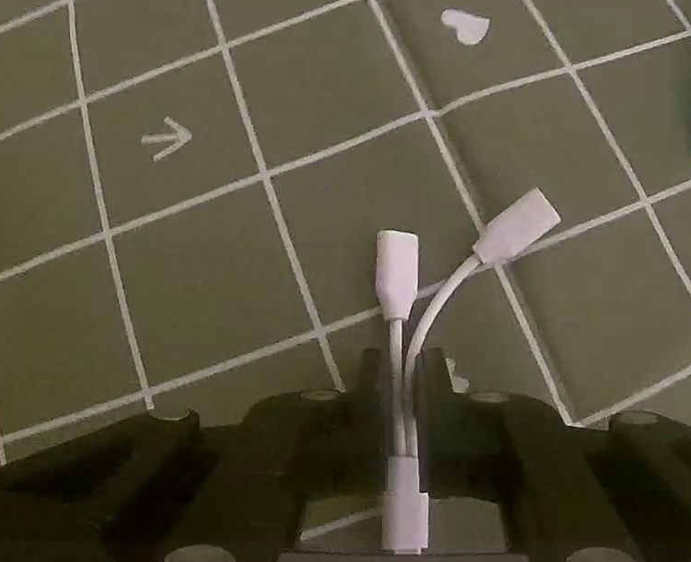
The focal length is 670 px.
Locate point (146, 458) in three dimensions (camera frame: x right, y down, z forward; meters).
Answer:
(-0.025, 0.022, 0.080)

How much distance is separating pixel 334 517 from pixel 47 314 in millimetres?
99

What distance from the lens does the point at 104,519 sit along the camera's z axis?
0.216 feet

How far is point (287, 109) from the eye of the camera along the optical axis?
0.645ft

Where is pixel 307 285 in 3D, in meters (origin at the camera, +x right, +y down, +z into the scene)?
(-0.010, 0.001, 0.181)

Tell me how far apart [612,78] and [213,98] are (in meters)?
0.12

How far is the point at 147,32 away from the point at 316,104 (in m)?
0.07

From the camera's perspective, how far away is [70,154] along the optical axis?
0.20m

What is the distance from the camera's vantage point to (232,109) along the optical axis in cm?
19.9

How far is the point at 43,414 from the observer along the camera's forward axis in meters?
0.18

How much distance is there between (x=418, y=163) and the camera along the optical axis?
18.8 centimetres

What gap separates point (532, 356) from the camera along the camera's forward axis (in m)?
0.17

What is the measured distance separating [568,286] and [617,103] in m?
0.06

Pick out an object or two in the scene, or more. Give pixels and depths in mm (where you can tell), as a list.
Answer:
- short white Y-shaped splitter cable (404, 438)
- green checked tablecloth (249, 9): 209 mm

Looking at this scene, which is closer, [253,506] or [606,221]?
[253,506]

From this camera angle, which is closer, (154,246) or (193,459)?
(193,459)

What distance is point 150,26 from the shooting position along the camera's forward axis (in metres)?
0.21

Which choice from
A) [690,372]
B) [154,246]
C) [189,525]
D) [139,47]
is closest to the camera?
[189,525]
